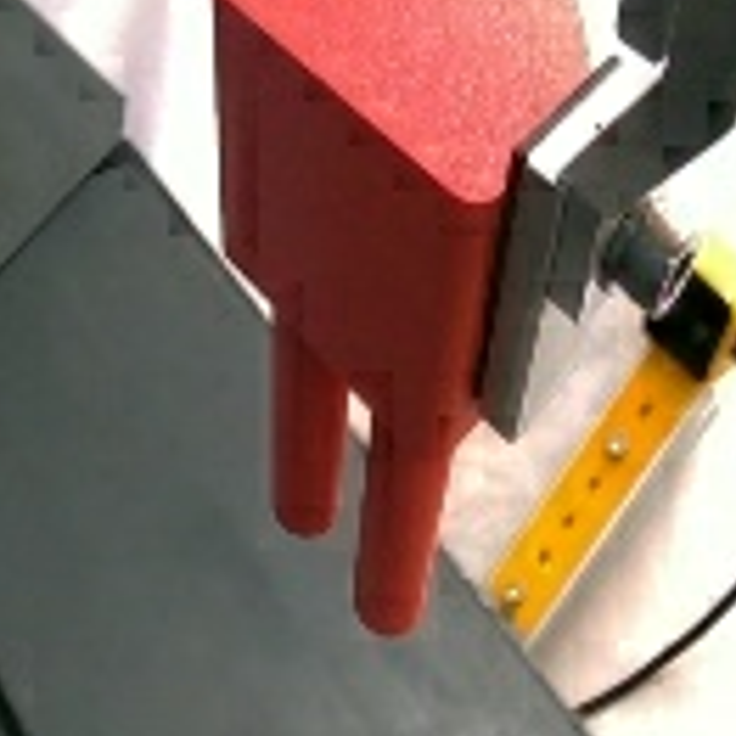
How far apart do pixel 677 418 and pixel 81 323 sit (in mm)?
324

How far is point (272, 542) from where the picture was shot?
1.379 feet

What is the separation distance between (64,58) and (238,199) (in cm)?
46.0

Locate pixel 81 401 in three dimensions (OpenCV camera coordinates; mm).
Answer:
(-150, 14, 454)

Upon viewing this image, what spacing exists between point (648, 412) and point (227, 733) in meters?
0.25

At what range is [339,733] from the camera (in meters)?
0.37

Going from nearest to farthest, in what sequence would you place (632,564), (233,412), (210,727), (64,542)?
(210,727) < (64,542) < (233,412) < (632,564)

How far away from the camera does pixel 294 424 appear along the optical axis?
0.18m

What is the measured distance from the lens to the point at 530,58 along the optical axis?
5.31 inches

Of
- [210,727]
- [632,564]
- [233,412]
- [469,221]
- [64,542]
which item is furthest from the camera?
[632,564]

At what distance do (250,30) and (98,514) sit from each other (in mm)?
318

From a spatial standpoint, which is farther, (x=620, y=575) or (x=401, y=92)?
(x=620, y=575)

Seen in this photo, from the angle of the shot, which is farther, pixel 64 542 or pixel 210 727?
pixel 64 542

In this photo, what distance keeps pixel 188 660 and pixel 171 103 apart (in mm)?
416

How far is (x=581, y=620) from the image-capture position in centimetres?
51.0

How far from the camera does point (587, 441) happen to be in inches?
18.72

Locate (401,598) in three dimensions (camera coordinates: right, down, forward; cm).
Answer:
(0.7, 3.7, 18.6)

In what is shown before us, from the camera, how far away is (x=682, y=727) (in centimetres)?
46.7

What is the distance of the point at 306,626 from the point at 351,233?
287 millimetres

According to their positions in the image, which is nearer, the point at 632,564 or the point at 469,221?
the point at 469,221

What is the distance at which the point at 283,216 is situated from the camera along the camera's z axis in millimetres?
140

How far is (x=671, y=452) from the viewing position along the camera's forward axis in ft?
1.55

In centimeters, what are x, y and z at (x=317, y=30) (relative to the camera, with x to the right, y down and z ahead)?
(-0.7, -3.7, 13.0)
